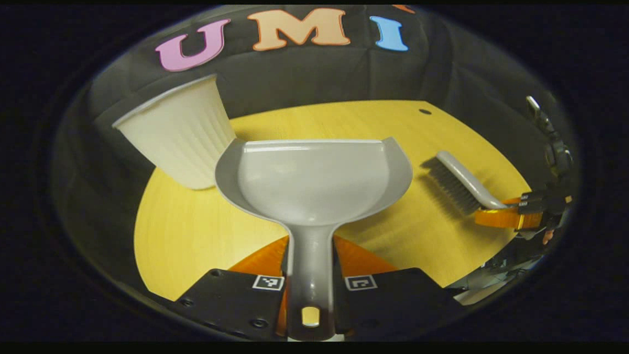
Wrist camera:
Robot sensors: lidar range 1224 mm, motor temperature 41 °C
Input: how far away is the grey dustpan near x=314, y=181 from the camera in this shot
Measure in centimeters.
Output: 17.1 centimeters.
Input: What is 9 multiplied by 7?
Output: 9 multiplied by 7 is 63.
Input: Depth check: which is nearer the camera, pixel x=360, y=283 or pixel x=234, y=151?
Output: Pixel x=360, y=283.
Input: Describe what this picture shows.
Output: A fisheye view shows a gripper holding a grey dustpan over a wooden table, with a pale bin on the left, a brush held by another gripper on the right, and colourful letters on a dark background.
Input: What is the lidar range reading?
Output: The lidar range reading is 1224 mm.
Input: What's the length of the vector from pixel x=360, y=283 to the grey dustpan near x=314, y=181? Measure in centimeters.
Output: 12.1 centimeters.
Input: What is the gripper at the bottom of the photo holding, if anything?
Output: It is holding a grey dustpan by its handle.
